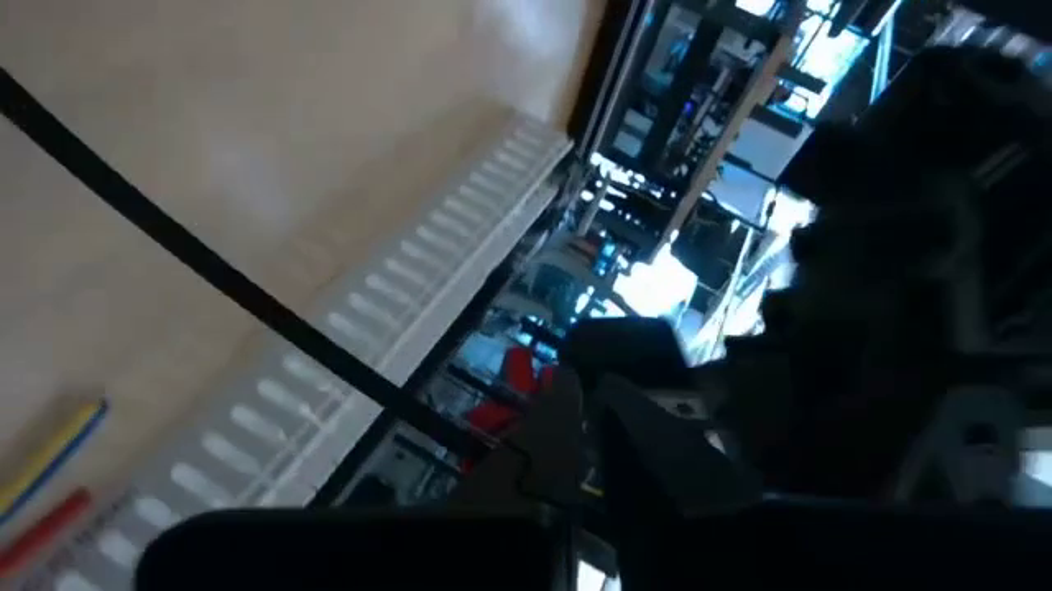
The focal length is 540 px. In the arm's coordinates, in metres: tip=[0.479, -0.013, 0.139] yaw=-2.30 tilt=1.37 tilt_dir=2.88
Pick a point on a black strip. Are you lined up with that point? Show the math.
Black strip: at (27, 114)
Going straight down, the gripper lands at: (65, 148)
Offset right in the image ≈ 0.003 m
Offset up in the image ≈ 0.010 m
Image right, in the arm's axes = (cos(yaw), sin(yaw)) = (cos(-2.30), sin(-2.30)) = (-0.666, -0.746)
Image up, in the arm's axes = (-sin(yaw), cos(yaw)) = (0.746, -0.666)
Move = offset right × image right + offset up × image up = 0.003 × (-0.666, -0.746) + 0.010 × (0.746, -0.666) = (0.005, -0.009) m
New position = tip + move = (0.479, -0.013) + (0.005, -0.009) = (0.484, -0.022) m
Length of the move = √(0.005² + (-0.009)²) = 0.010 m
Lined up (within 0.02 m)? 0.010 < 0.02, so yes
